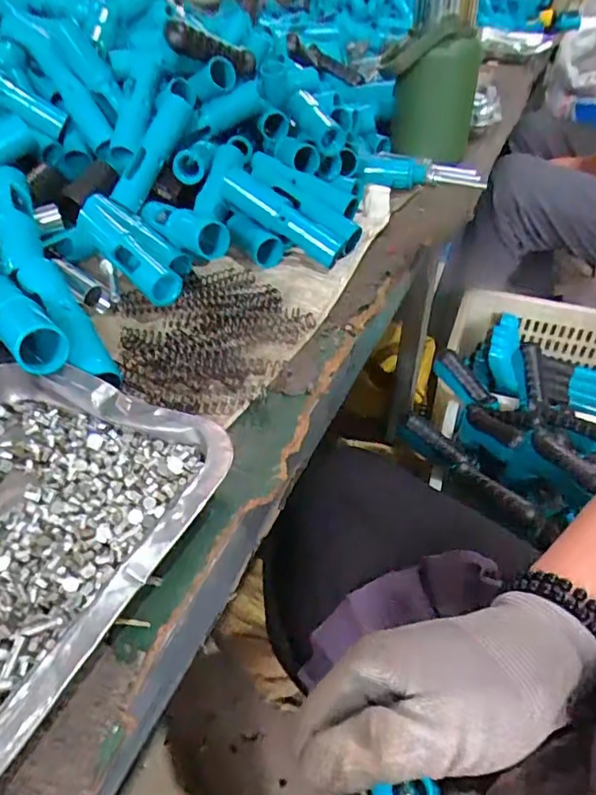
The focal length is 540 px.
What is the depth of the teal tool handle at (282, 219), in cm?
48.9
